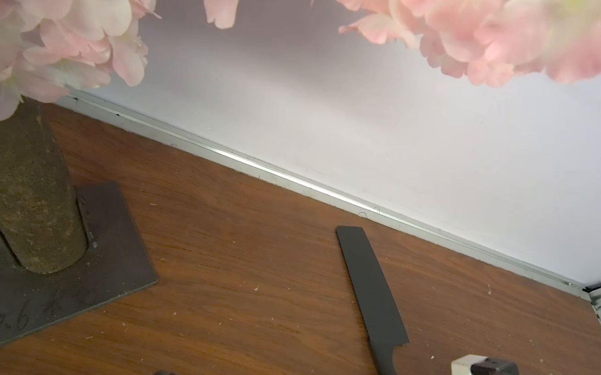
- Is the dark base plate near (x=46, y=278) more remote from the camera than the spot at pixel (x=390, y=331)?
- no
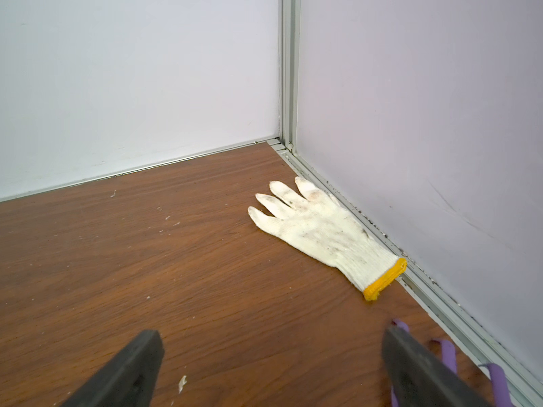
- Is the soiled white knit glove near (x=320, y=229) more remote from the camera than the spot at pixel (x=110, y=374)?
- yes
